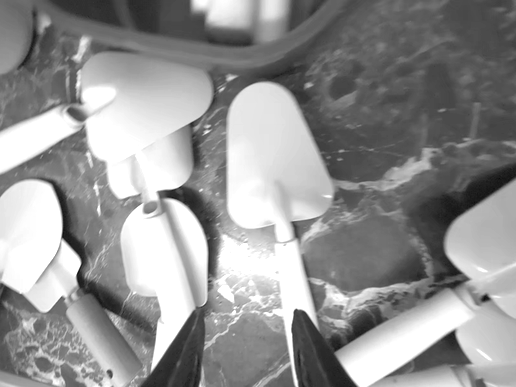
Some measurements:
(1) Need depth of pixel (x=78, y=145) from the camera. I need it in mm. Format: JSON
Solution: {"value_mm": 177}
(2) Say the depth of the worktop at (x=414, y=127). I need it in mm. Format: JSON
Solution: {"value_mm": 147}
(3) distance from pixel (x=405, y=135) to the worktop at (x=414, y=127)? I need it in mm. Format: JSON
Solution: {"value_mm": 6}
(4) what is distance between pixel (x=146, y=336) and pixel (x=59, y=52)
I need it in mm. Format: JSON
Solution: {"value_mm": 242}
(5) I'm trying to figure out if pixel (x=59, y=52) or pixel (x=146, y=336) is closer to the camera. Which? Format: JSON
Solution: {"value": "pixel (x=59, y=52)"}
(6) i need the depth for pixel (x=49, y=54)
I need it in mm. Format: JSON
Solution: {"value_mm": 166}
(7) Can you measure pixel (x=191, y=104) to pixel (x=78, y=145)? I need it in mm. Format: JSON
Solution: {"value_mm": 111}
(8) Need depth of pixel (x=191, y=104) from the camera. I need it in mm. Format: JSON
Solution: {"value_mm": 151}
